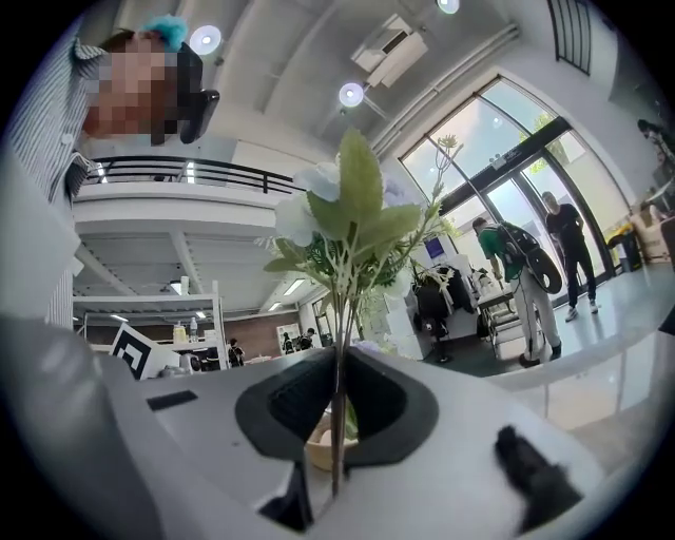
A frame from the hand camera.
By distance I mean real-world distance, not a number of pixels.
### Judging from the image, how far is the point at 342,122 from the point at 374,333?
Just about 5.52 m.

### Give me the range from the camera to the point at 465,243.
2.56 m or so.

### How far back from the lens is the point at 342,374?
0.10 m, roughly.

